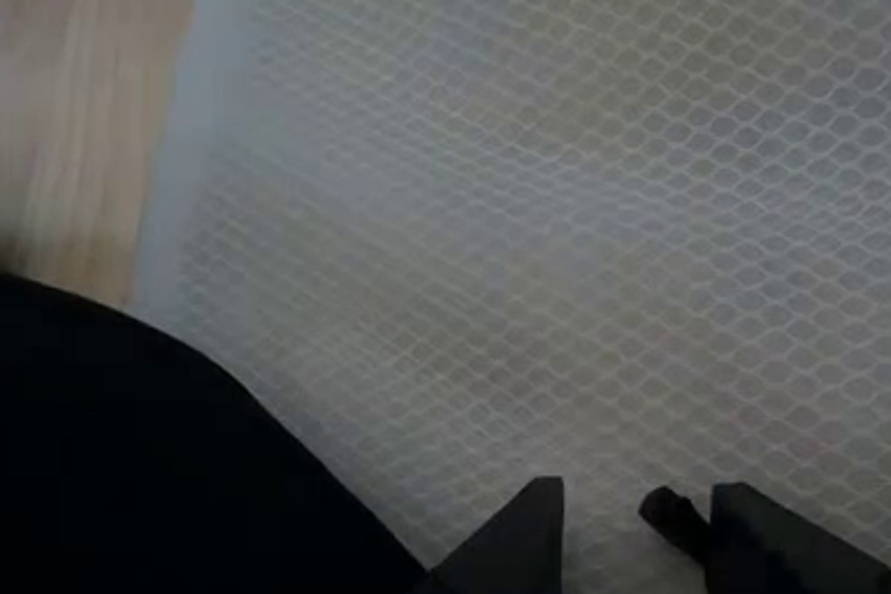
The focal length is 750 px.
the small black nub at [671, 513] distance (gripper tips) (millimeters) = 8
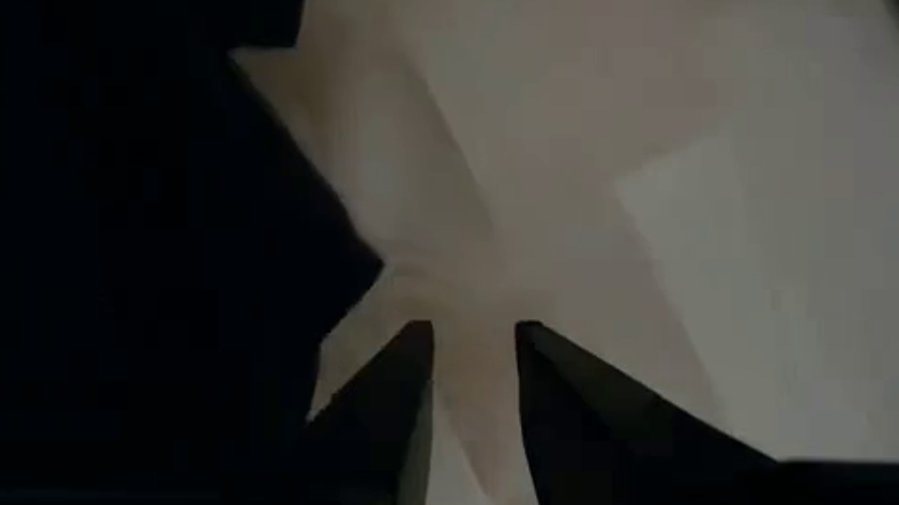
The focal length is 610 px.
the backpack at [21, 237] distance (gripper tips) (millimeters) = 126
